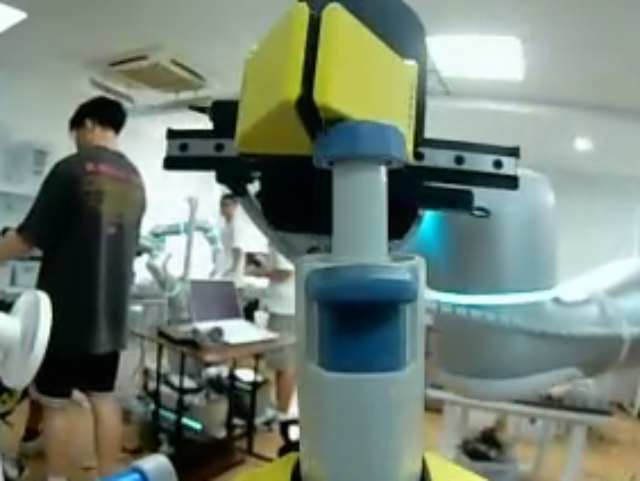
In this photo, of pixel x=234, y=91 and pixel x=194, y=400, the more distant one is pixel x=234, y=91.
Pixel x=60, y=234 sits 152 cm from the camera.
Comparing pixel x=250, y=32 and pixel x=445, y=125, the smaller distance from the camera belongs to pixel x=250, y=32.
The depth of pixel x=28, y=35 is 309 cm.
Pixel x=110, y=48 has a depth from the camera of 347 cm.
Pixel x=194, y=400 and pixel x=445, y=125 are 322 cm apart.
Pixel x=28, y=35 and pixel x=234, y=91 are 207 cm apart.
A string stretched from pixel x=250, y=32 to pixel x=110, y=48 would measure 130 cm.
